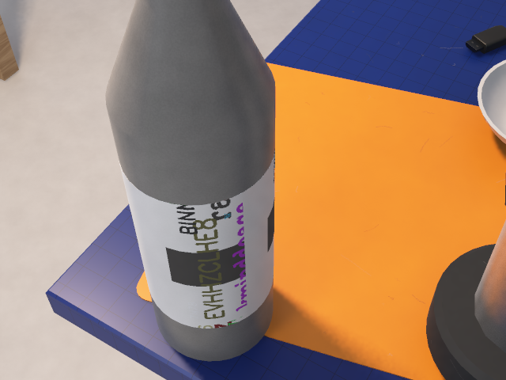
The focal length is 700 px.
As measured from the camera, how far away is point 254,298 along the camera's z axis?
0.396 meters

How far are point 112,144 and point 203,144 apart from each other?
132.0cm

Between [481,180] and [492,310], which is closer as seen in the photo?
[492,310]

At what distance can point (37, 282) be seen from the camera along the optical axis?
133.5 cm

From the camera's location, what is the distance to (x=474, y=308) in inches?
16.18

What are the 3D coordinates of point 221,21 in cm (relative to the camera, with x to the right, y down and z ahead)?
(-1.2, -6.6, 27.4)

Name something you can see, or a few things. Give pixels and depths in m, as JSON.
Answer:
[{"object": "plug", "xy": [488, 39], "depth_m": 0.617}]

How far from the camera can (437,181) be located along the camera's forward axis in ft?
1.713

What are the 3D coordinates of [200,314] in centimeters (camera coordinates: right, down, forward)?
(-2.9, 6.9, 38.8)

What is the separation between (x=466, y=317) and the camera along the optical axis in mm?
407

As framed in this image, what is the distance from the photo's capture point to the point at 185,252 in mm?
344

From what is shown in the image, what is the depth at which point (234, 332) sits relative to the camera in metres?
0.409

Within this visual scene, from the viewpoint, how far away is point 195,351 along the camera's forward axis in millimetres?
423

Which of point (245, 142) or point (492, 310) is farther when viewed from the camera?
point (492, 310)

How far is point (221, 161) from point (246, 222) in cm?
5.1

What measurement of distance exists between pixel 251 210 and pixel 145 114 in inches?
3.04

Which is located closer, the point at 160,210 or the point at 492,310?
the point at 160,210

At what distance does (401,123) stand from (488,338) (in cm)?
21.5
